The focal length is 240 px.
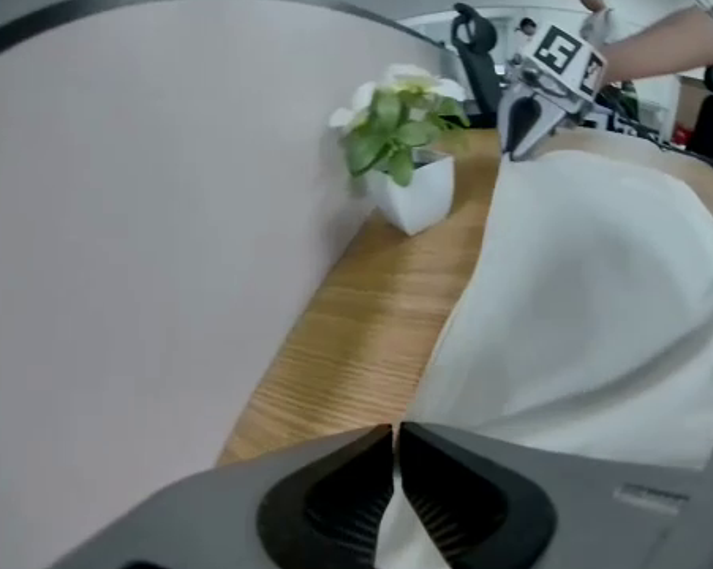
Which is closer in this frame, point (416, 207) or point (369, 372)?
point (369, 372)

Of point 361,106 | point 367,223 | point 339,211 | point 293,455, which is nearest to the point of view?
point 293,455

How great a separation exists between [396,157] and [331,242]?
0.326 ft

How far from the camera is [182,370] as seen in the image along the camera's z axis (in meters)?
0.117

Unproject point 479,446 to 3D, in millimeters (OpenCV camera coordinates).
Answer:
(41, 55, 64)

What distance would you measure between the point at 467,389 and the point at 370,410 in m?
0.057

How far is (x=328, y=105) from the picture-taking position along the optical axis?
0.664 feet

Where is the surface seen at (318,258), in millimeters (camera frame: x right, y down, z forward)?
(-35, -24, 220)

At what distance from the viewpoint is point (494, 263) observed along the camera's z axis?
16.4cm

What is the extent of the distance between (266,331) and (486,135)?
1.981 feet

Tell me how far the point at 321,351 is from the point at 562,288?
180 millimetres

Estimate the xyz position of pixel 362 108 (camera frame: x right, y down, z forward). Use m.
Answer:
(0.002, -0.151, 0.182)

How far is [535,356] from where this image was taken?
0.113m

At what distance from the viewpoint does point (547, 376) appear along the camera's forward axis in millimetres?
104

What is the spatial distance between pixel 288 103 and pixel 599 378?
286 mm

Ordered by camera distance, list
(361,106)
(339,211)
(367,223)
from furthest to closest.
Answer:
(367,223)
(339,211)
(361,106)

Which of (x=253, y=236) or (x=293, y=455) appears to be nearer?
(x=293, y=455)

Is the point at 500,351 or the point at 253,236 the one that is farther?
the point at 253,236

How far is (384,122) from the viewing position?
168 millimetres

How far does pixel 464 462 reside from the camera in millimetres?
57

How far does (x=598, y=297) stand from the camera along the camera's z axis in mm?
117

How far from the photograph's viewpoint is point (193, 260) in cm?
12.3

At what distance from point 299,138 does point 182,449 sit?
23.4 cm
